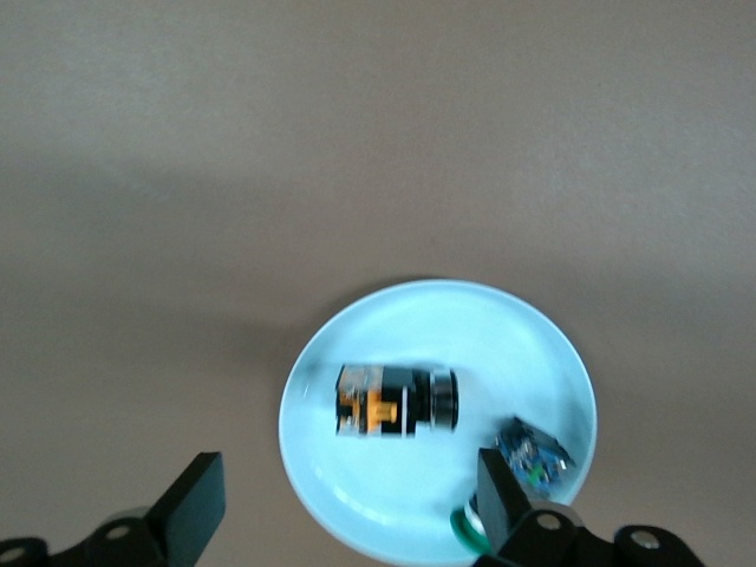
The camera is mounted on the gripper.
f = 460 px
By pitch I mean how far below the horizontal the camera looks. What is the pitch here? About 78°.
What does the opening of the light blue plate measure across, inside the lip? About 17.5 cm.
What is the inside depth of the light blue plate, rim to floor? About 1.5 cm.
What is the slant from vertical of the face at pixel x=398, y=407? About 80°.
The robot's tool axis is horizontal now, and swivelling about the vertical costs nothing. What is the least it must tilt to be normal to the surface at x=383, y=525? About 59°.
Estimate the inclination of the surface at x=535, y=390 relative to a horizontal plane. About 3°.
